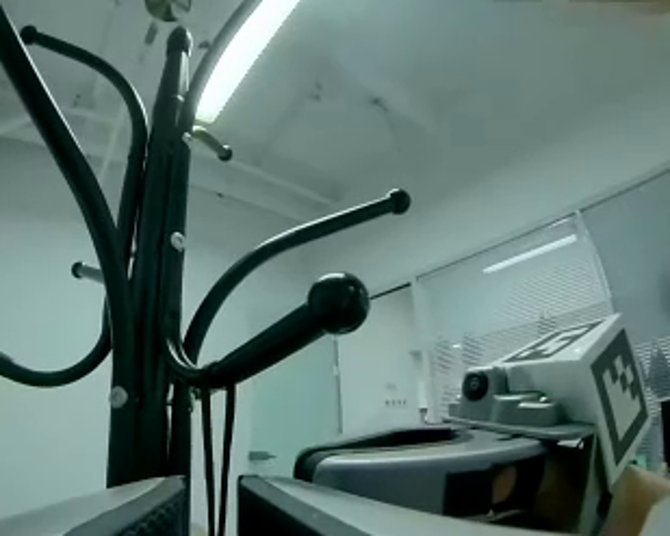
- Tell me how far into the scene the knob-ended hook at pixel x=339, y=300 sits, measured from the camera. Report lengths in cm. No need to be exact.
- Around 11 cm
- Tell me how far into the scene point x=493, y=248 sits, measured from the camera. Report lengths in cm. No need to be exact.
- Around 260 cm
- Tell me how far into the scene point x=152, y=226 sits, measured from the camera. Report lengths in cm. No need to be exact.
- Around 20 cm
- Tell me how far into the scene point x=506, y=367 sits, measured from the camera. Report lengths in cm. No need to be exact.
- Around 20 cm
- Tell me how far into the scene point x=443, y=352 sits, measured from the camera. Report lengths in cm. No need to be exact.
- Around 267 cm
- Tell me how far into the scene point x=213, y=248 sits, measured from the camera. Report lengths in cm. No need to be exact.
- Around 291 cm
